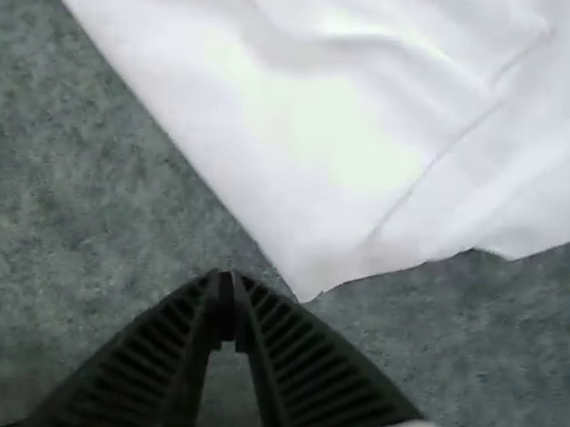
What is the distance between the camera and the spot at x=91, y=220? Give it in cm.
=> The spot at x=91, y=220 is at a depth of 18.8 cm.
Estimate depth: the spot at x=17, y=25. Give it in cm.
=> The estimated depth of the spot at x=17, y=25 from the camera is 15.6 cm.
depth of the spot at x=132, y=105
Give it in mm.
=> Along the camera's viewing axis, the spot at x=132, y=105 is 165 mm out.
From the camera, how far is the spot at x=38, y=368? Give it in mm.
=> The range from the camera to the spot at x=38, y=368 is 228 mm.
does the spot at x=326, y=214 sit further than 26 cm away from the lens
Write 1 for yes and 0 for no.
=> 0
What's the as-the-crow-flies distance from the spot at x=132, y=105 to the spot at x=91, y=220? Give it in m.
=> The actual distance between the spot at x=132, y=105 and the spot at x=91, y=220 is close to 0.050 m.
